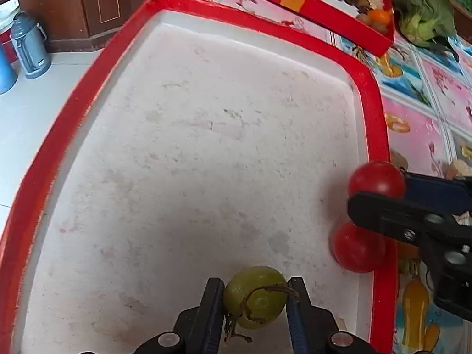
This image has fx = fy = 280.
Suppose someone exchanges the positions of the tomato @ (358,250) and the green fruit @ (267,306); where would the tomato @ (358,250) sit relative to the green fruit @ (267,306) in the photo, left or right?
Answer:
left
Looking from the camera, where would a wedge on the tomato @ (358,250) stop it from drifting sideways into the green fruit @ (267,306), right or left?
Answer:
left
